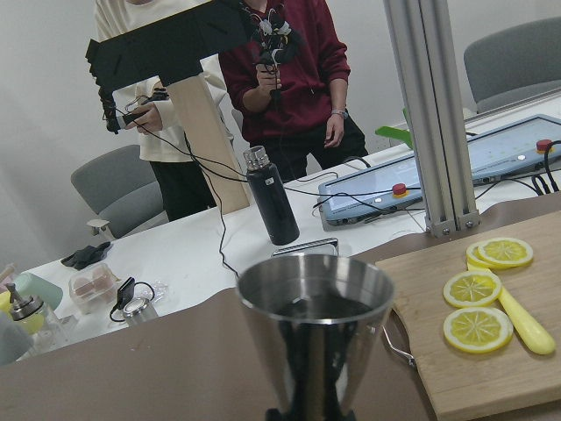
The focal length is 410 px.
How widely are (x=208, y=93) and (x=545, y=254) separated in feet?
2.953

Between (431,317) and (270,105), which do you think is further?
(270,105)

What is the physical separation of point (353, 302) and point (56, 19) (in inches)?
99.61

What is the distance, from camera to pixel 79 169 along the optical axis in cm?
209.4

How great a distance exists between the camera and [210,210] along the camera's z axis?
4.251 ft

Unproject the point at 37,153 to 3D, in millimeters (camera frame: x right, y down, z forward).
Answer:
(-1420, -344, 2370)

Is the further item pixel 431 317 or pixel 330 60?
pixel 330 60

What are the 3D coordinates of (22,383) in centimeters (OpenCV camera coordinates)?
(-38.3, 25.3, 59.9)

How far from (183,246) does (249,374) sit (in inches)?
27.38

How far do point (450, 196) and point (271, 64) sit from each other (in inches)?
31.80

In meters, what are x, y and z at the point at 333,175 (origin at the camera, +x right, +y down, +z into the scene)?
(0.156, -0.110, 1.209)

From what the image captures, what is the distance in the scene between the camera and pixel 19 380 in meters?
0.609

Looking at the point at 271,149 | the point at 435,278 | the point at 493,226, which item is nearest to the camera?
the point at 435,278

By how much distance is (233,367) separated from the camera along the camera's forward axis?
1.590ft

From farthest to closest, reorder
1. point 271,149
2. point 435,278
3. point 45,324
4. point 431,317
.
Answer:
point 271,149, point 45,324, point 435,278, point 431,317

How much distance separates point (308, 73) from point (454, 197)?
1.172 m

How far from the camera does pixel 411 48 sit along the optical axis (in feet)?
1.573

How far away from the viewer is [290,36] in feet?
3.724

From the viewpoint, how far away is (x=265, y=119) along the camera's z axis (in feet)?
5.304

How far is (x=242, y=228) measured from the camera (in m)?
1.092

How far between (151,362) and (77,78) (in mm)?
2177

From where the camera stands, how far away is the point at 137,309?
31.13 inches

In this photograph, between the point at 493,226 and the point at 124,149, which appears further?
the point at 124,149
